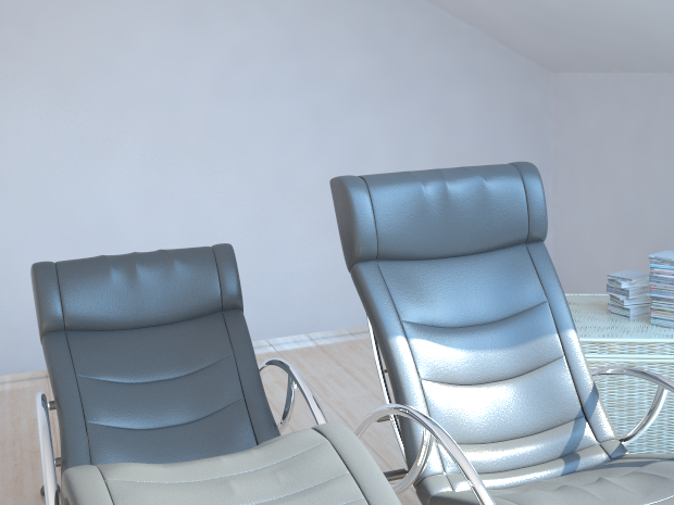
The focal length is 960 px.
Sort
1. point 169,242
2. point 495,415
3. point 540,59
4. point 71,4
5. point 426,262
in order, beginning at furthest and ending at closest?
point 540,59
point 169,242
point 71,4
point 426,262
point 495,415

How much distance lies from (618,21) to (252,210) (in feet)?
7.34

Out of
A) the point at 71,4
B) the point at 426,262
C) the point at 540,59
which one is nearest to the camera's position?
the point at 426,262

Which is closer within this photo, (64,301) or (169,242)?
(64,301)

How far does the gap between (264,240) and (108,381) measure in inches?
92.3

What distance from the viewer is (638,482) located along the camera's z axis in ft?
8.31

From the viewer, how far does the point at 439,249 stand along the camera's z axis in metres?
3.24

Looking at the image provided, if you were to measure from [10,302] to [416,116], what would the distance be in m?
2.50

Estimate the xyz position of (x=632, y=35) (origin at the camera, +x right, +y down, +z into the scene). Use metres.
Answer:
(1.41, -1.04, 4.55)

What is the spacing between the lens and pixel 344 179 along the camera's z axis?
125 inches

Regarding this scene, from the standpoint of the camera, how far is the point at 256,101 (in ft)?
17.7

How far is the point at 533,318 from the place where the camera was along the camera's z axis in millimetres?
3178

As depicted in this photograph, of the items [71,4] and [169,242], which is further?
[169,242]

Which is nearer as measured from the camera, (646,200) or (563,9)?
(563,9)

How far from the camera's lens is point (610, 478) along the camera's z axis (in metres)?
2.59

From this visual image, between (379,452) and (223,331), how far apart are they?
0.98 meters

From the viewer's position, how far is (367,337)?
18.8ft

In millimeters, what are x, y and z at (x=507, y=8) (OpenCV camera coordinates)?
(894, -1285, 5024)

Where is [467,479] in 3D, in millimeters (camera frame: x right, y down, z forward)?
(322, 558, 2359)

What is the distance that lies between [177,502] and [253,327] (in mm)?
3486

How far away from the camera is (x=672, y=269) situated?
3.83m

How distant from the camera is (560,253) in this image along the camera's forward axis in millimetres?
6070

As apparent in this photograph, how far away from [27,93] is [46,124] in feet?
0.58
